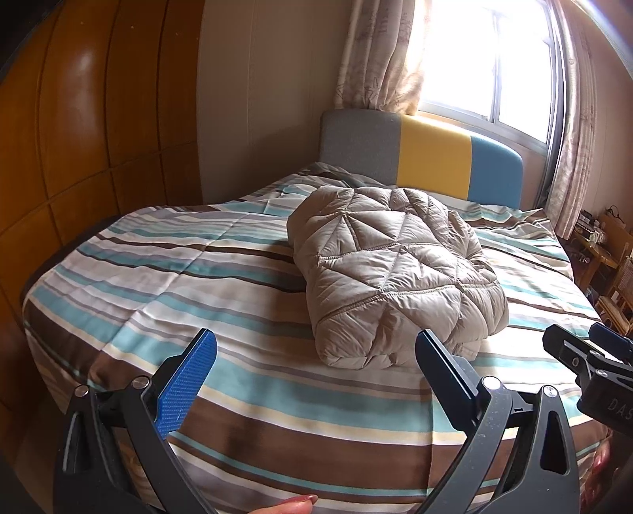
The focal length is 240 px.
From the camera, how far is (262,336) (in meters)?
0.310

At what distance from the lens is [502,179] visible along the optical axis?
0.951m

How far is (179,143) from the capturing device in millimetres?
1299

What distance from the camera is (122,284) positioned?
1.240 ft

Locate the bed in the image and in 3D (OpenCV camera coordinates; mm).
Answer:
(158, 277), at (-306, 24, 402)

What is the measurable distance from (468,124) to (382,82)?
0.625 meters

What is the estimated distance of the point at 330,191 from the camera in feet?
1.445

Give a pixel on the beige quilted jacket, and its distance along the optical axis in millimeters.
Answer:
(396, 277), 267 millimeters

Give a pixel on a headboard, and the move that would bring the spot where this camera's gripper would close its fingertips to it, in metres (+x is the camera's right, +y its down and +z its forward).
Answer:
[427, 158], offset (0.522, -0.537, 0.863)

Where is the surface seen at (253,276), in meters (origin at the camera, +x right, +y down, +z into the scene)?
(-0.111, 0.020, 0.419)

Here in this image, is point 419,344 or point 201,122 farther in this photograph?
point 201,122

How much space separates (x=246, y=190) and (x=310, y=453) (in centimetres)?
167.9

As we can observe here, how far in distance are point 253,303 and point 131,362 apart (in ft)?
0.683

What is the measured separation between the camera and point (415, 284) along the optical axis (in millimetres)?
261

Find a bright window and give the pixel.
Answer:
[487, 59]

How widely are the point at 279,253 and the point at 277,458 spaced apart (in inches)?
14.73

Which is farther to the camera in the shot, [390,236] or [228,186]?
[228,186]

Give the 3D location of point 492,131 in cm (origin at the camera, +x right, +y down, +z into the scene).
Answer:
(110.2, -84.0, 106.8)

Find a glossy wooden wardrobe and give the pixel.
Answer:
(79, 119)

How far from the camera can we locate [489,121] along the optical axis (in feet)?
3.457

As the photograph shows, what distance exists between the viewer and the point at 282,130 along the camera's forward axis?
1.350 metres

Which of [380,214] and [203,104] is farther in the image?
[203,104]
